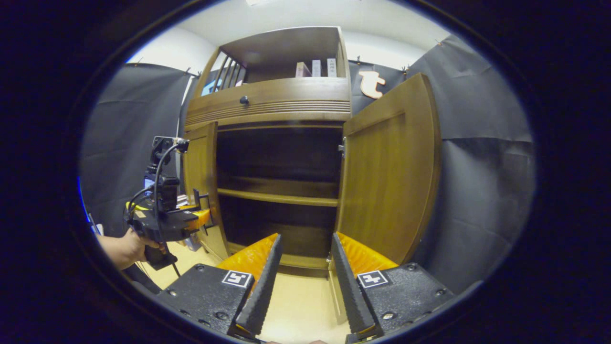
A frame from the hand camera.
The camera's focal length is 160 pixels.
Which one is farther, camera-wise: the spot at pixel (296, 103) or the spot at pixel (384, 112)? spot at pixel (296, 103)
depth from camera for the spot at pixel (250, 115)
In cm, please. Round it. 37
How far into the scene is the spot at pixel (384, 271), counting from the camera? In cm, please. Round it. 6
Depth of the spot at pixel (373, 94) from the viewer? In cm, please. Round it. 84
